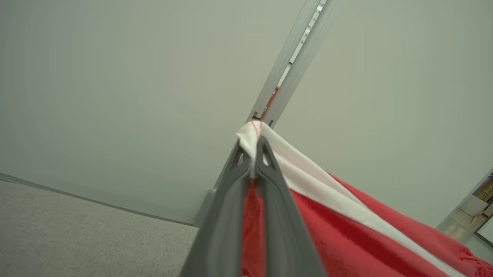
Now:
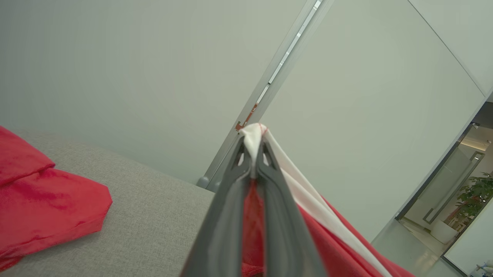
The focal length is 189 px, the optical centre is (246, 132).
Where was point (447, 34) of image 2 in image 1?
out of view
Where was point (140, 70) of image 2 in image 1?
[106, 58]
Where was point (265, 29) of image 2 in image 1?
out of view
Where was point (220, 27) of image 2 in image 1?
out of view
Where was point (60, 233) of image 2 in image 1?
out of view
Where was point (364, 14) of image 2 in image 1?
out of view
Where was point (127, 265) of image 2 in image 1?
out of view
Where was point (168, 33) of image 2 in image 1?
out of view
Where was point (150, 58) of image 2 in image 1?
[117, 38]
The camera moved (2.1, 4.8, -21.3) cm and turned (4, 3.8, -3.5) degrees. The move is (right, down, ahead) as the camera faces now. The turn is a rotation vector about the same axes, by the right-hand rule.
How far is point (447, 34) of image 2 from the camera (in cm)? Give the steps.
In image 1: out of view, so can't triangulate
Estimated depth ≈ 75.9 cm
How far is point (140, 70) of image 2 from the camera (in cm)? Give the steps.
In image 1: (106, 58)
Lens distortion: small
With the camera's turn undone = (106, 58) rotated by (-4, -3.8, 3.5) degrees = (94, 61)
Shift in x = 94 - 140 = -46 px
Pixels from centre = 94 - 246 = -152 px
Depth = (focal length × move right - pixels from centre × move ahead) / shift = (189 × 2.1 - (-152) × (-21.3)) / (-46) = (396.9 - 3237.6) / (-46) = -2840.7 / (-46) = 61.8 cm
